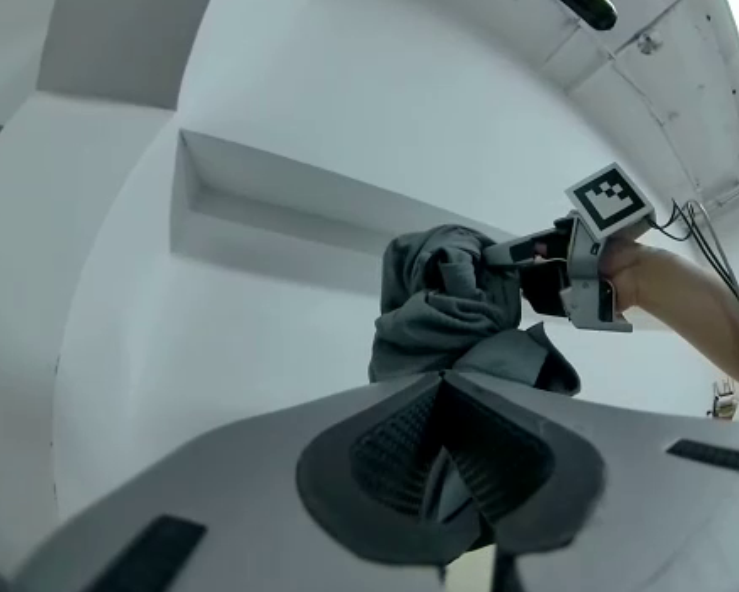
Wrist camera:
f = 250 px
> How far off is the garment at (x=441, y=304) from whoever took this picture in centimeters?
20.6
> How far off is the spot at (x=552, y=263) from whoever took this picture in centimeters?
23.2
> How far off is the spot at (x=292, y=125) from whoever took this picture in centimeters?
38.0
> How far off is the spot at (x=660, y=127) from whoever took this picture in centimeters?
97.7
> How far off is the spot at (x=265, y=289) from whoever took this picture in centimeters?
47.2
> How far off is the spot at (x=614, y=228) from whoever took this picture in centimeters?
15.7
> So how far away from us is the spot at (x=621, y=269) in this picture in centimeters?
17.2
